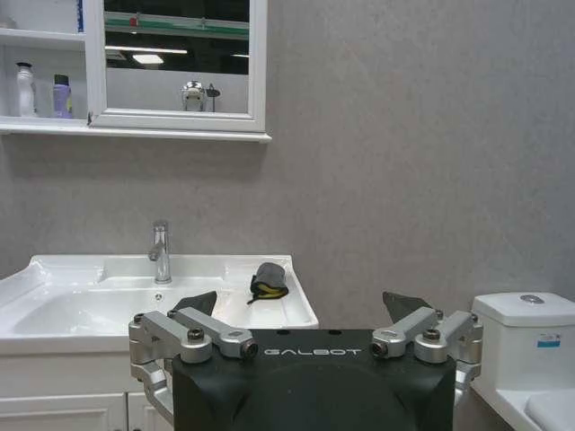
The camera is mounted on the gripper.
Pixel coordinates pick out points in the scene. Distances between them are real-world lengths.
est. distance the spot at (534,69) to the spot at (292,114): 837 mm
front-most of the spot at (144,69), the spot at (570,84): the spot at (144,69)
the spot at (292,114) observed depth: 1105 mm
the spot at (16,99) depth from viewpoint: 1009 mm
the spot at (417,200) depth: 1197 mm
the spot at (534,69) depth value: 1164 mm
Euclidean the spot at (570,84)–the spot at (144,69): 1382 mm
the spot at (73,278) depth estimate: 1035 mm
